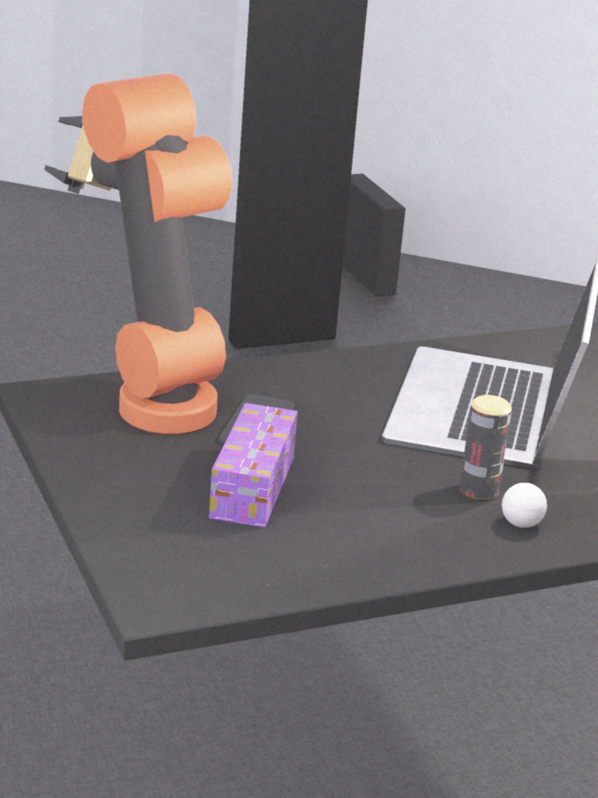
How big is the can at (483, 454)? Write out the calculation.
Actual size ~ 13.9 cm
Edge pixels: (477, 499), (492, 396)
Size in the image = sqrt((492 - 477)**2 + (499 - 396)**2) = 104 px
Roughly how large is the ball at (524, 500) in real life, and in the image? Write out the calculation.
Actual size ~ 5.6 cm
Edge pixels: (524, 483), (524, 527)
Size in the image = 527 - 483 = 44 px
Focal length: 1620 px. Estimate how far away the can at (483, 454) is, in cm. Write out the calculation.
Depth = focal length * actual size / size in the image = 1620 * 13.9 / 104 = 216.5 cm
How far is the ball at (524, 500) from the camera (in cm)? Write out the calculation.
Depth = focal length * actual size / size in the image = 1620 * 5.6 / 44 = 206.2 cm
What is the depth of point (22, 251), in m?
4.656
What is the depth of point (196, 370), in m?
2.227
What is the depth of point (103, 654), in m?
2.958
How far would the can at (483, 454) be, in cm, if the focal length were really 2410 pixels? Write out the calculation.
Depth = focal length * actual size / size in the image = 2410 * 13.9 / 104 = 322.1 cm
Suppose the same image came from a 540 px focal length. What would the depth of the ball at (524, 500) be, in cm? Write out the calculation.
Depth = focal length * actual size / size in the image = 540 * 5.6 / 44 = 68.7 cm
